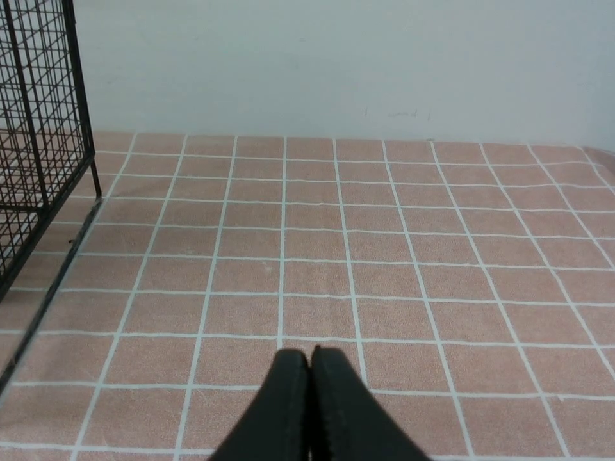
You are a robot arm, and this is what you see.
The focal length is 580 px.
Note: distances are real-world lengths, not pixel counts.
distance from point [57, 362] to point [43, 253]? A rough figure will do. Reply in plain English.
The direct distance between point [57, 362] and point [43, 253] works out to 112 mm.
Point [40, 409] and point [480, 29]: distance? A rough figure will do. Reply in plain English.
Point [480, 29] lies at a distance from point [40, 409] of about 465 mm.
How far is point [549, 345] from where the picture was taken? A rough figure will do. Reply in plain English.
The distance between the camera and point [549, 345] comes out to 357 mm.
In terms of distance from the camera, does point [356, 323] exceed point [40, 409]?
yes
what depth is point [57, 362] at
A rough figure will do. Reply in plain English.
Point [57, 362] appears at a camera distance of 331 mm.
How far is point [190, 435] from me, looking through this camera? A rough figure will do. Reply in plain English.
In camera coordinates, point [190, 435] has a depth of 294 mm.
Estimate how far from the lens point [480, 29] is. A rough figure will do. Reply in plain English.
In camera coordinates, point [480, 29] has a depth of 532 mm.
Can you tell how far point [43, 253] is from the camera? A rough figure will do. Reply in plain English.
Looking through the camera, point [43, 253] is about 414 mm away.
